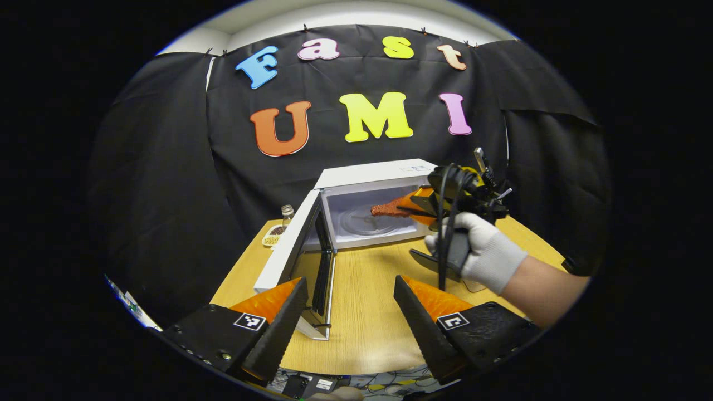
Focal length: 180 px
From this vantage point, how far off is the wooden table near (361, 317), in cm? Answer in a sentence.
In this image, the depth of the wooden table near (361, 317) is roughly 31.0 centimetres.
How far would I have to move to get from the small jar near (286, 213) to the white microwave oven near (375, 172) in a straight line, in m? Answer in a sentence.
The distance separating the small jar near (286, 213) and the white microwave oven near (375, 172) is roughly 0.298 metres.
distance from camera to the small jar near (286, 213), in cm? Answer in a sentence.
The small jar near (286, 213) is at a depth of 42.2 centimetres.
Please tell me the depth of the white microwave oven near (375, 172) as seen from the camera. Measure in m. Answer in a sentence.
The white microwave oven near (375, 172) lies at roughly 0.543 metres from the camera.
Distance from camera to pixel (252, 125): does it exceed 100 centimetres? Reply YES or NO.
NO.
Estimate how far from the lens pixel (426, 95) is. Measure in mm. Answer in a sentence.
From the viewpoint of this photo, pixel (426, 95) is 742 millimetres away.
